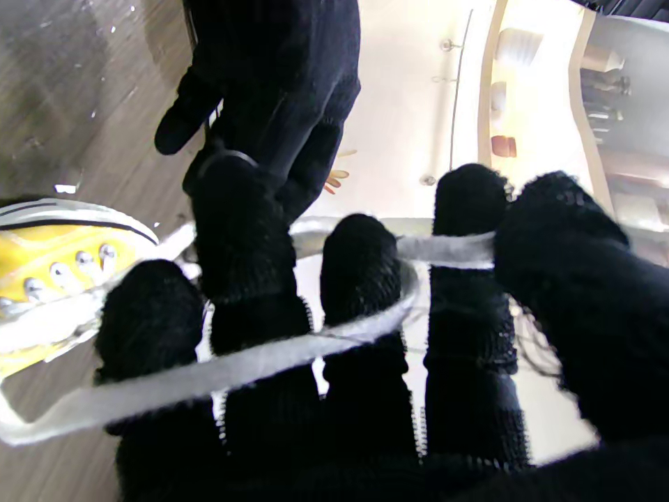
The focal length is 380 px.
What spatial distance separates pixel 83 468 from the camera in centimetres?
33.8

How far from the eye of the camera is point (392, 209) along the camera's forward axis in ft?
2.040

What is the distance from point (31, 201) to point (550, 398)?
52.7 centimetres

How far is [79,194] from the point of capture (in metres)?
0.247

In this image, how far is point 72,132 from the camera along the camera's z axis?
230 millimetres

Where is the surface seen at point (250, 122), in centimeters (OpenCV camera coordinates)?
(-3.4, -5.2, 15.5)

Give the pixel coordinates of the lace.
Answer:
(279, 352)

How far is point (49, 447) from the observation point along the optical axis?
0.278m

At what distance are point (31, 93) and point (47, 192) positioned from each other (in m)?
0.054

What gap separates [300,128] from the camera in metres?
0.159

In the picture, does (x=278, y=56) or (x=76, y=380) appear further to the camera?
(x=76, y=380)

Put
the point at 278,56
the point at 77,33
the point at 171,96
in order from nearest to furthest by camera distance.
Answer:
1. the point at 278,56
2. the point at 77,33
3. the point at 171,96

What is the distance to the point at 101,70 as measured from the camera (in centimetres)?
24.6

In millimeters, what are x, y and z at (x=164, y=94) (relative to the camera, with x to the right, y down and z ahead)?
(-149, -136, 333)

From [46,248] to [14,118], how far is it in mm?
67

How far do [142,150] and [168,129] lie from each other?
0.116 meters

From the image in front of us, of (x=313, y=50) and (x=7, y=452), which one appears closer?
(x=313, y=50)

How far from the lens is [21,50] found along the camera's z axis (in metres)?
0.183
